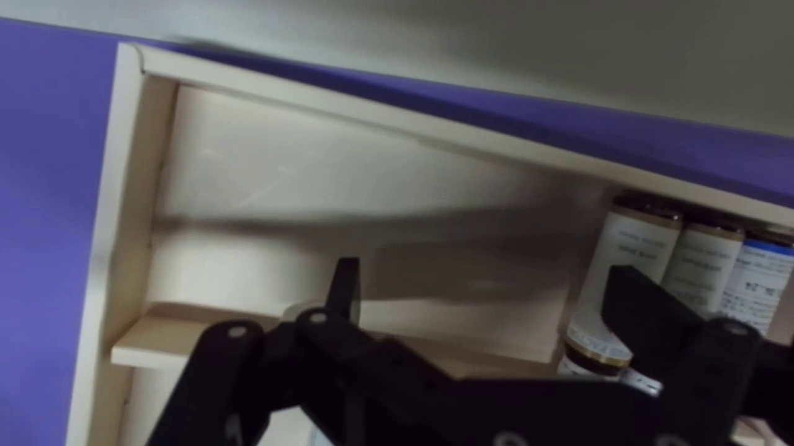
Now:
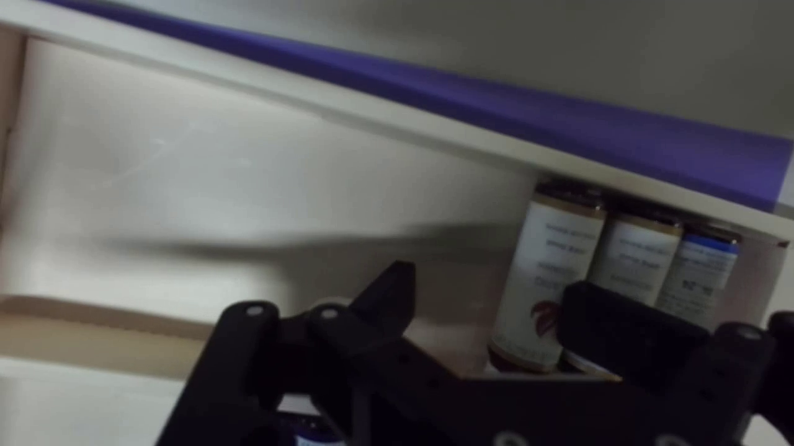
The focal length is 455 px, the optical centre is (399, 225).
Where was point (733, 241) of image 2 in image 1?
[792, 245]
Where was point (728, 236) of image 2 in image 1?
[787, 240]
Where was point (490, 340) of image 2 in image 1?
[566, 334]
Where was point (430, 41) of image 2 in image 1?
[511, 71]
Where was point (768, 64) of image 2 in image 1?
out of view
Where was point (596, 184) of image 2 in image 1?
[666, 196]
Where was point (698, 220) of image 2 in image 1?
[756, 225]
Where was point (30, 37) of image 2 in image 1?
[181, 85]
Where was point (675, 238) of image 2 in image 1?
[736, 243]
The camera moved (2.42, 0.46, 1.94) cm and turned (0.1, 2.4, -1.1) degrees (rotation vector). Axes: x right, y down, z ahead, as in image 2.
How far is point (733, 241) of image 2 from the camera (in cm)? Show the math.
In image 1: (792, 245)
Lens distortion: small
With the camera's turn undone = (792, 245) rotated by (-0.1, -2.4, 1.1) degrees = (759, 252)
Disparity in x = 759 - 733 = 26 px
Pixels from centre = 759 - 399 = 360 px
Depth = (focal length * move right - pixels from centre * move ahead) / disparity = (455 * 2.42 - 360 * 1.94) / 26 = (1101.1 - 698.4) / 26 = 402.7 / 26 = 15.5 cm
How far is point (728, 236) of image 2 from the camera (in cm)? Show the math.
In image 1: (787, 240)
Lens distortion: small
With the camera's turn undone = (787, 240) rotated by (-0.1, -2.4, 1.1) degrees = (755, 247)
Disparity in x = 755 - 728 = 27 px
Pixels from centre = 755 - 399 = 356 px
Depth = (focal length * move right - pixels from centre * move ahead) / disparity = (455 * 2.42 - 356 * 1.94) / 27 = (1101.1 - 690.64) / 27 = 410.46 / 27 = 15.2 cm
